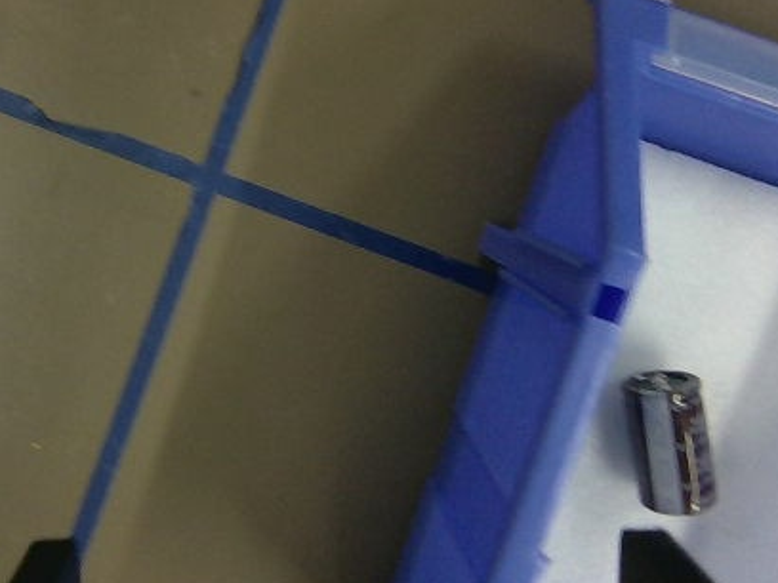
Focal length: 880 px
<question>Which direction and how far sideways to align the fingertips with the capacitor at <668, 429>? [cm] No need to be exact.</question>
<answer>15 centimetres right</answer>
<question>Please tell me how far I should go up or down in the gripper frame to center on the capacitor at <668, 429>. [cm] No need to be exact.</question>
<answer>5 centimetres down</answer>
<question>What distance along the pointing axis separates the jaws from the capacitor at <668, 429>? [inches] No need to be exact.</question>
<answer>8 inches</answer>
